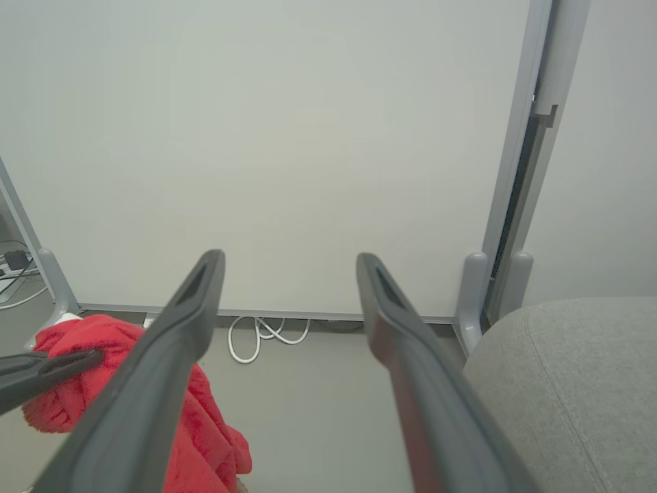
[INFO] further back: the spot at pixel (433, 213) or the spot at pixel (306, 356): The spot at pixel (306, 356).
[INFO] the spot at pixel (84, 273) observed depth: 74.1 centimeters.
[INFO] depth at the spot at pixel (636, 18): 45.7 centimeters.
